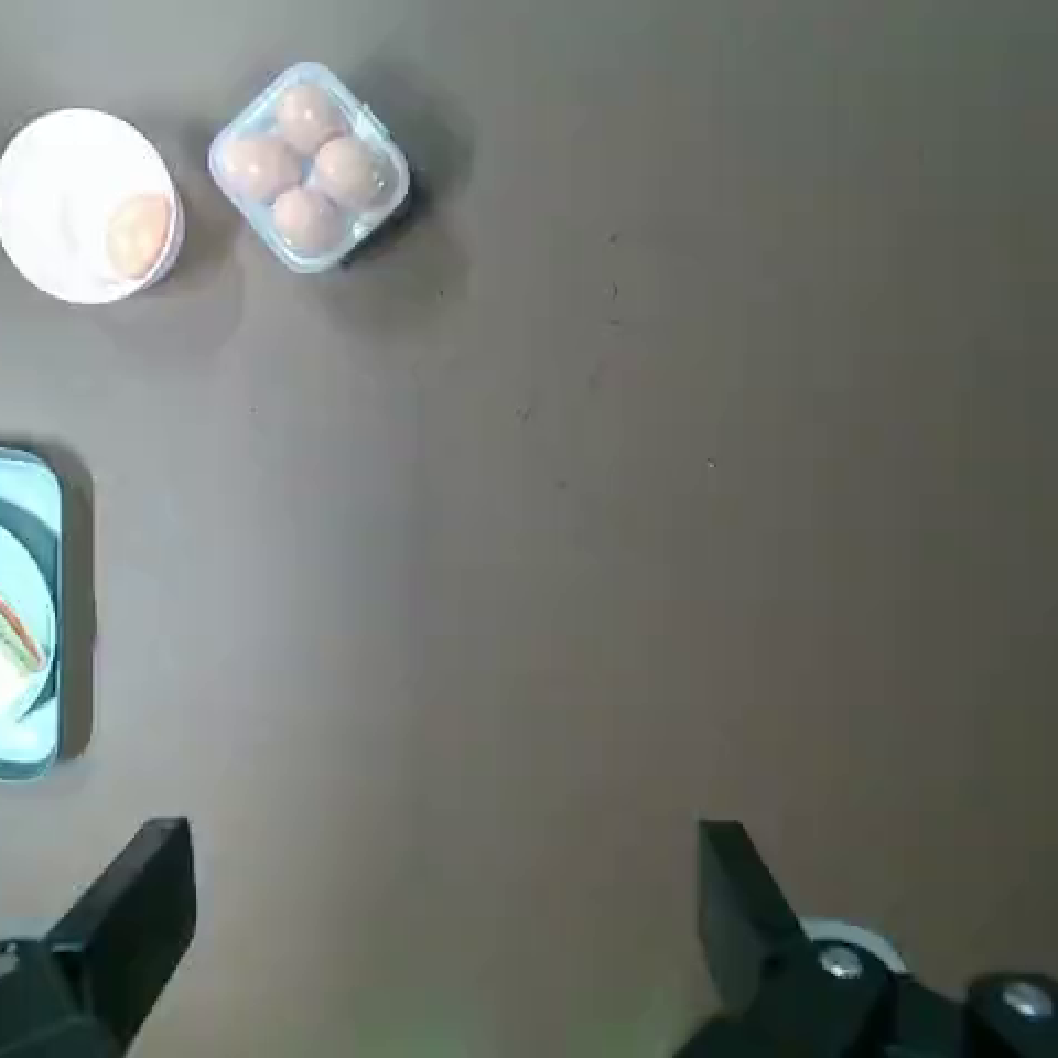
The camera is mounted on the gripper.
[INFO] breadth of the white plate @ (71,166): 4.7in
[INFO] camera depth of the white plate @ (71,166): 22.1in
